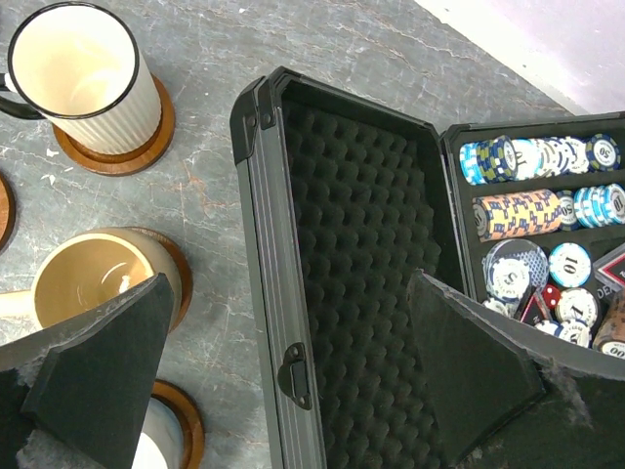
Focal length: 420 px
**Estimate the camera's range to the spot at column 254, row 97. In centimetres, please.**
23.4 cm

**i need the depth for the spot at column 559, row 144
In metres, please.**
0.411 m

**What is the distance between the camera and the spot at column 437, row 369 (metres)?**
0.123 m

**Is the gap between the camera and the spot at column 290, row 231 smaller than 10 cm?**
no

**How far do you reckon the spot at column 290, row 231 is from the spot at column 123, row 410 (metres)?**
0.129 m

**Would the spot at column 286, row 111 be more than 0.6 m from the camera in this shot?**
no

